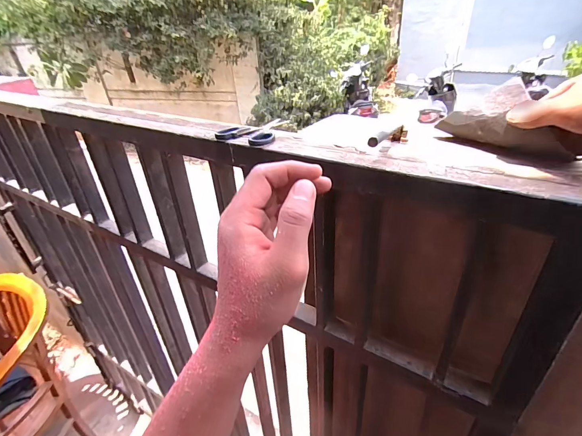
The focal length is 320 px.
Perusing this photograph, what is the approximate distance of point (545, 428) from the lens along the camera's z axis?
448mm

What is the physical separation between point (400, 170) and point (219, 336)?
225mm

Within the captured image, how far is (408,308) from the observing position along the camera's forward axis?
46.5 centimetres

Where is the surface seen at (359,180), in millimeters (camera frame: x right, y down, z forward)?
(75, -41, 346)

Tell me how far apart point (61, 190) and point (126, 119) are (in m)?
0.469

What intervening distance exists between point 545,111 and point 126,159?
0.678m

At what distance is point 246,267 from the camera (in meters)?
0.213

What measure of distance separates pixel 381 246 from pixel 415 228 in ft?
0.198

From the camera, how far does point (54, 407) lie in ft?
4.602

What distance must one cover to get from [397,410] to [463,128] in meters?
0.584

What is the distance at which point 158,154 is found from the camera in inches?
21.50

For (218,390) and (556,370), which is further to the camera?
(556,370)

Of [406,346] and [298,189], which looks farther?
[406,346]

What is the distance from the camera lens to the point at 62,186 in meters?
0.873

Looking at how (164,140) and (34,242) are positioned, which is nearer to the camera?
(164,140)

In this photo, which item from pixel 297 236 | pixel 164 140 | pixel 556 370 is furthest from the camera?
pixel 164 140

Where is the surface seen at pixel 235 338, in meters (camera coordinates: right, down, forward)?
(-0.037, 0.082, 0.220)

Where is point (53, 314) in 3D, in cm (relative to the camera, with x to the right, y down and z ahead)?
(-159.7, 65.5, 222.1)

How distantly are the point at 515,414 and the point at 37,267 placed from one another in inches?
66.21

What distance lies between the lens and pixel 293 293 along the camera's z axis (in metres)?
0.214

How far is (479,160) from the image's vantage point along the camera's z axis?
1.072 feet

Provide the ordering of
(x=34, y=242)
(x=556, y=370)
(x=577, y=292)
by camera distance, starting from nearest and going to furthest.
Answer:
(x=577, y=292) < (x=556, y=370) < (x=34, y=242)

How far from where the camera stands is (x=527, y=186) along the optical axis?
0.269 m
